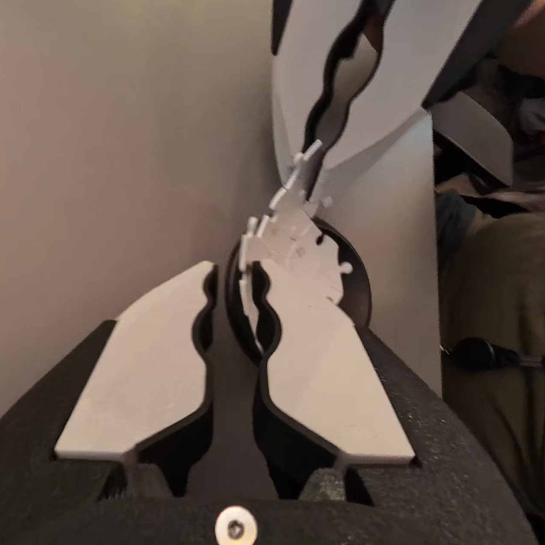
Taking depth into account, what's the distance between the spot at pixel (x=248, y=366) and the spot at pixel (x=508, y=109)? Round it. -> 87 inches
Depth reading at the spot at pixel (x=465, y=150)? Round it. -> 20 inches
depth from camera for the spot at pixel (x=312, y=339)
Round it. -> 4 inches
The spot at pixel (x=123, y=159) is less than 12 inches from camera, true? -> yep
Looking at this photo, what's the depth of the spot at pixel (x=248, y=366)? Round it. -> 6 inches
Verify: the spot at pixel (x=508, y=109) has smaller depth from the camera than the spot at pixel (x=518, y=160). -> nope
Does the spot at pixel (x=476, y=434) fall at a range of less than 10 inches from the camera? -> nope
